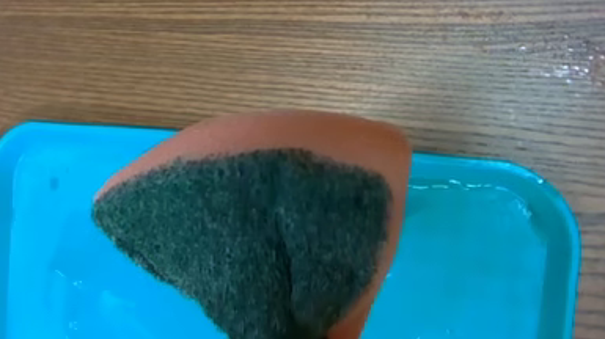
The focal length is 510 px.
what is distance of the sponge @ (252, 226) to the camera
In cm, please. 8.2 centimeters
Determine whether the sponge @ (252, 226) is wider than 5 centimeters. no
